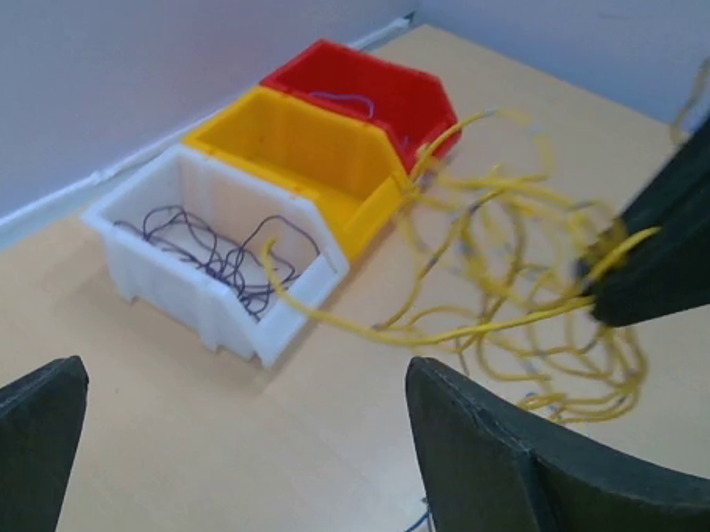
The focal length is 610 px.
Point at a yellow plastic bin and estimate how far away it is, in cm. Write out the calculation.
Position in the image: (334, 159)
Endpoints: (234, 102), (392, 213)
Size in pixels = √((392 − 234)² + (213 − 102)²) = 193 px
True size ≈ 18.3 cm
Distance from the camera = focal length × true size ÷ size in pixels = 610 × 18.3 ÷ 193 = 57.8 cm
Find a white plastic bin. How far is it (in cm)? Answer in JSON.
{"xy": [186, 177], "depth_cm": 53.5}
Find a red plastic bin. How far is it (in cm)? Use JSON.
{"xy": [400, 99], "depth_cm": 63.9}
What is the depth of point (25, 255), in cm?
54.9
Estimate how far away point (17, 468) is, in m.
0.111
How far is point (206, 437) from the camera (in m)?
0.434
